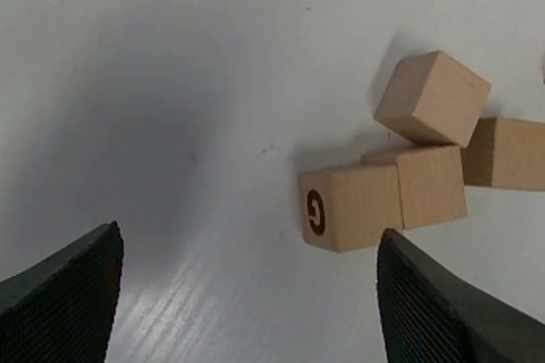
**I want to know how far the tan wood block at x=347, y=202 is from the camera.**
0.231 meters

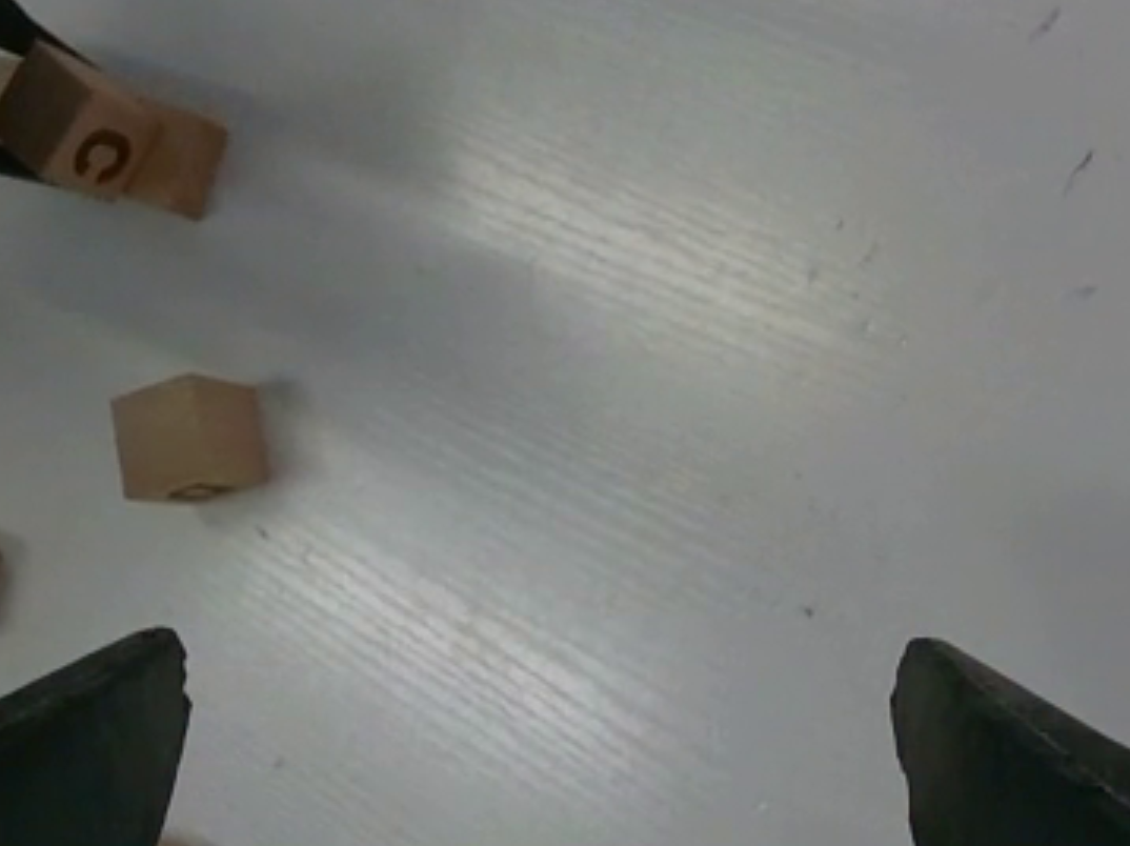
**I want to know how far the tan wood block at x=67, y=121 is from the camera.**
0.345 meters

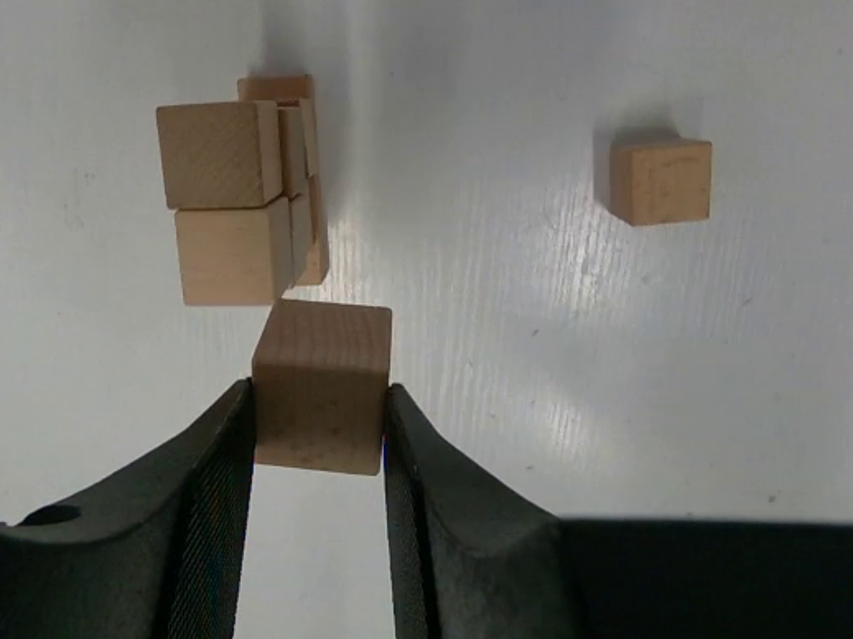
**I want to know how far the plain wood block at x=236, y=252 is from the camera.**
0.194 meters

